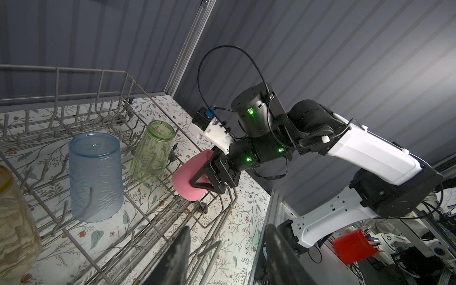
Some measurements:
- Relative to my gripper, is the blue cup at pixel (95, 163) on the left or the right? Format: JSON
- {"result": "left"}
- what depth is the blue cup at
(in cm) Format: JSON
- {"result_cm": 25.0}
